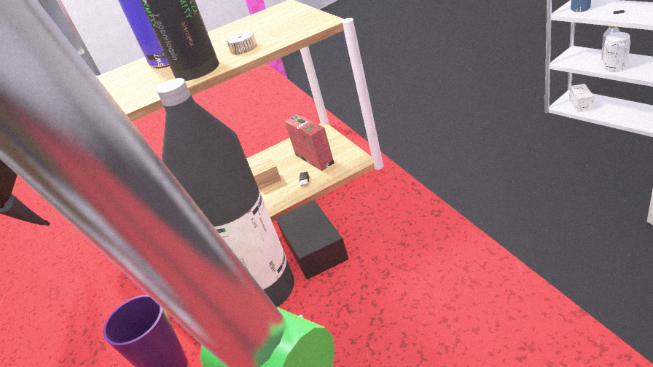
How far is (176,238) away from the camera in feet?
1.020

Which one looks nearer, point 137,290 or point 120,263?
point 120,263

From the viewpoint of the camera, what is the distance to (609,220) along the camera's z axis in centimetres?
169.7

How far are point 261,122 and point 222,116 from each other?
4.78 inches

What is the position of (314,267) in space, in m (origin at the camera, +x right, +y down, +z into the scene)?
(-0.016, 0.113, 0.677)

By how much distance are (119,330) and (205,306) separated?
294 millimetres

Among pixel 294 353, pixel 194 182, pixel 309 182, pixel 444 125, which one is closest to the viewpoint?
pixel 294 353

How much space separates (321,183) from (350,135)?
0.540 feet

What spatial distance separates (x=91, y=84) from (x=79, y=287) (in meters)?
0.628

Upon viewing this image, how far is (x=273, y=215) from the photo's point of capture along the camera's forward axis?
0.797m

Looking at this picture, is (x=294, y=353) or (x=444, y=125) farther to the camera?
(x=444, y=125)

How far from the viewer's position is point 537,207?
5.988 feet

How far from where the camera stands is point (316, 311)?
0.636 meters

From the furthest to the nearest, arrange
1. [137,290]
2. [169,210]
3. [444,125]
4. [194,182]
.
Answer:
1. [444,125]
2. [137,290]
3. [194,182]
4. [169,210]

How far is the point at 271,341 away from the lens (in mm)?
409

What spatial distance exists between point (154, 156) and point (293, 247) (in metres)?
0.397

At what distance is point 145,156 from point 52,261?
27.25 inches

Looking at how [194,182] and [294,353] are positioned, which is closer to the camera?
[294,353]

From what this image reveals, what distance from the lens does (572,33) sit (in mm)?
2197

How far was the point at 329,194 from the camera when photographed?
2.708ft

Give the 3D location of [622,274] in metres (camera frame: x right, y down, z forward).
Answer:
(0.893, 0.276, 1.516)

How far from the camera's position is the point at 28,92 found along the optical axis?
0.228 m

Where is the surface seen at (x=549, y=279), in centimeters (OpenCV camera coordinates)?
(69.4, 30.0, 156.3)
